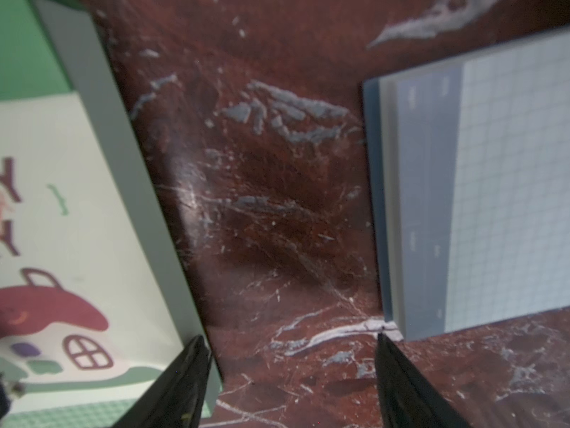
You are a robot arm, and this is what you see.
Prompt: Find the gripper displacement, left-right and up-down in the camera view, that aligns it with the green binding strip located at 18,54. I need it in cm.
Response: Left 5.3 cm; up 9.2 cm.

Prompt: Please tell me the depth of the green binding strip located at 18,54 as seen from the camera. I need it in cm.
Response: About 4.7 cm.

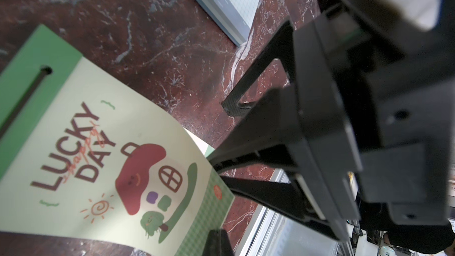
Prompt: Find the gripper displacement, left-right and up-down in the camera view, that aligns it with the green header strip located at 44,51. I need it in cm.
Response: Left 8.7 cm; up 8.8 cm.

Prompt: Please tell me the depth of the green header strip located at 44,51 as seen from the camera. I need it in cm.
Response: About 8.5 cm.

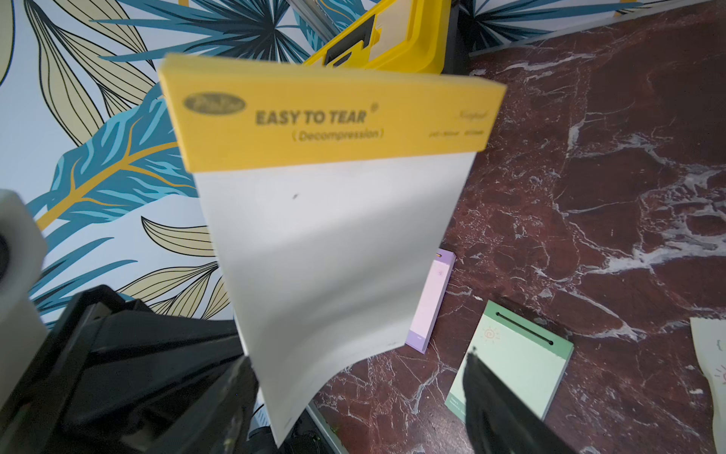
Prompt: Find the gripper displacement, left-right and up-down in the camera view, that aligns it with the yellow back cover located at 255,114. I need it in cm.
Response: Left 2.2 cm; up 8.3 cm.

Prompt: Please tell me the depth of the yellow back cover located at 255,114 as seen from the camera. I need it in cm.
Response: About 5.4 cm.

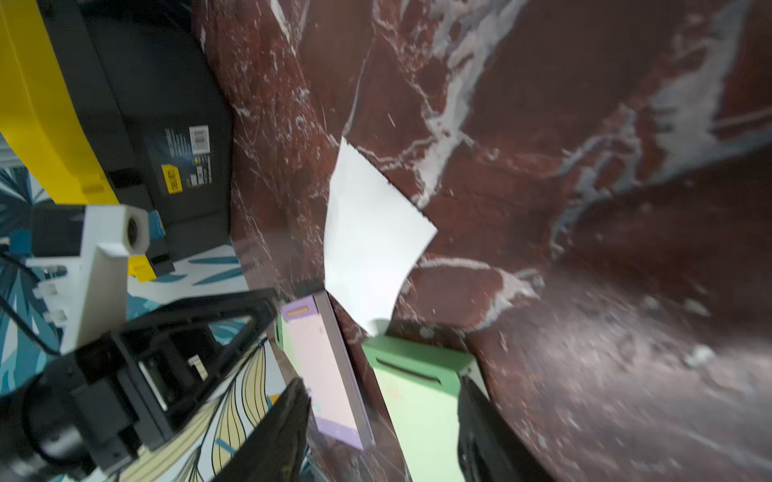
Prompt: Find the gripper displacement, left-right and up-down in the camera view, that aligns it with the small torn white scrap located at 379,233. I need it in cm.
Response: Left 0.1 cm; up 0.9 cm.

Prompt: Please tell me the depth of the small torn white scrap located at 379,233 as seen from the camera. I need it in cm.
Response: About 18.1 cm.

